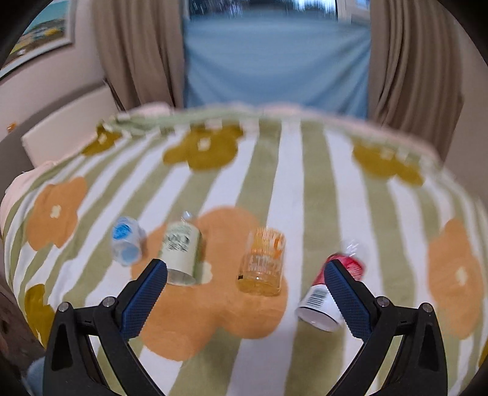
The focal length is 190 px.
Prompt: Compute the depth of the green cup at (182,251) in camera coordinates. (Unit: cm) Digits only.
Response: 25.4

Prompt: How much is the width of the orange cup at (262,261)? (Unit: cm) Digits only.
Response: 5.4

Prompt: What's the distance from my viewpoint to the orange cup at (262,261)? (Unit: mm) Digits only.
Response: 227

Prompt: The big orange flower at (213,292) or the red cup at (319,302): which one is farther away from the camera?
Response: big orange flower

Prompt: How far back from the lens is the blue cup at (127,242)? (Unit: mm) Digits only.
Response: 270

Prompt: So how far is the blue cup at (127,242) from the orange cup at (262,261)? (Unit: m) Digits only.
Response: 0.224

